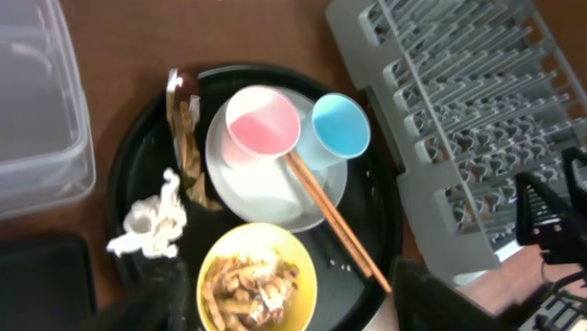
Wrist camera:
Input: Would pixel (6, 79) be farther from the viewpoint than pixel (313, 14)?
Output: no
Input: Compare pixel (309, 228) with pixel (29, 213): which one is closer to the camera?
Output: pixel (29, 213)
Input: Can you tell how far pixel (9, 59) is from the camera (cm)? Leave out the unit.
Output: 30.7
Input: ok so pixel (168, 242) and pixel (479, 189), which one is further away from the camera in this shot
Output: pixel (479, 189)
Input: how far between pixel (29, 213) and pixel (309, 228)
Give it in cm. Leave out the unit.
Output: 28.4
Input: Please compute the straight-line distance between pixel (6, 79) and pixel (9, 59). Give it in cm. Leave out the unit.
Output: 2.3
